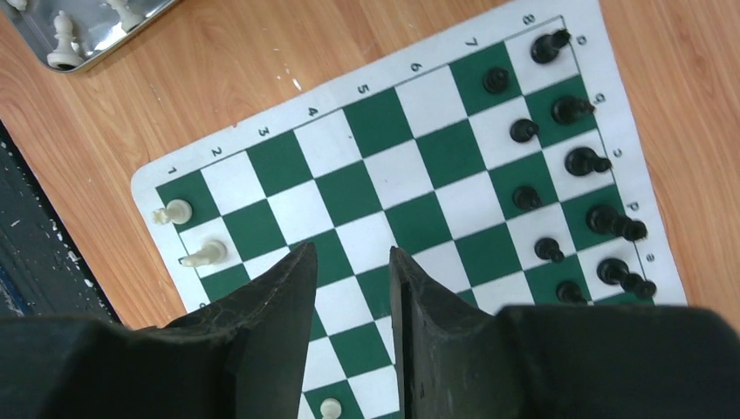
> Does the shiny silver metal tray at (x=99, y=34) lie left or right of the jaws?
I'm going with left.
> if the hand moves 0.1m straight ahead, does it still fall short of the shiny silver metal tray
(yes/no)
Yes
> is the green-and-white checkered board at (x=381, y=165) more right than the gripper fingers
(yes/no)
Yes
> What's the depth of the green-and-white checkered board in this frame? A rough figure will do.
That's 0.25m.
